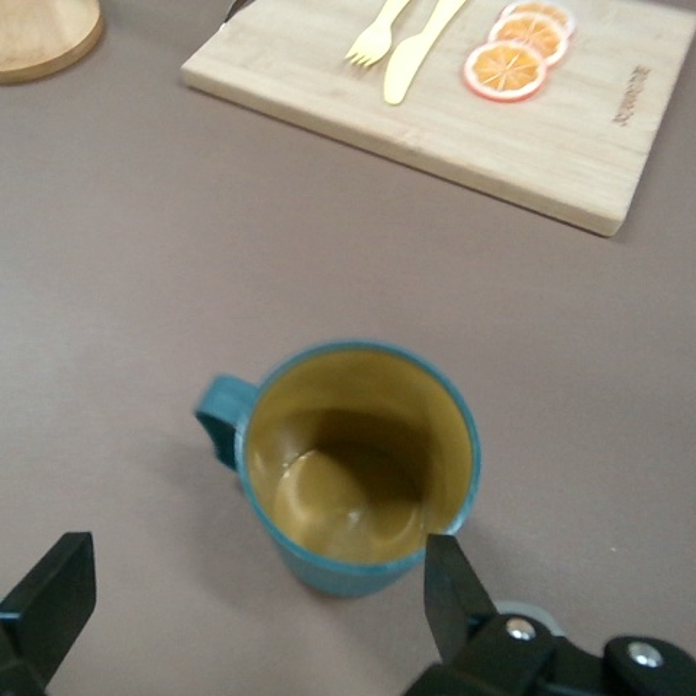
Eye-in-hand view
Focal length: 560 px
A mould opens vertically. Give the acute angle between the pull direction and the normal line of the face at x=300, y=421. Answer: 83°
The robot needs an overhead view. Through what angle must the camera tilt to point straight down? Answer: 29°
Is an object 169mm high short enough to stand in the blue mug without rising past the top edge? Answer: no
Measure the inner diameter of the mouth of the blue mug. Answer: 81mm
